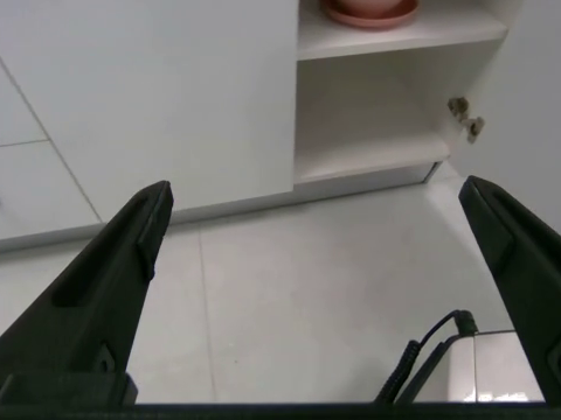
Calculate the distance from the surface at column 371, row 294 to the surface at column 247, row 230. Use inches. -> About 11.7 in, straight-line.
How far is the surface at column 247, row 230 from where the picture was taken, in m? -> Approximately 0.846 m.
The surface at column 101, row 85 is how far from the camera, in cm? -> Its depth is about 52.6 cm.
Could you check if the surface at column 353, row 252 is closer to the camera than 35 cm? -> Nope
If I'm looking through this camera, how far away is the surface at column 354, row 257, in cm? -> 80.3 cm, roughly.
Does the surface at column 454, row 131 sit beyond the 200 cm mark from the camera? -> Nope
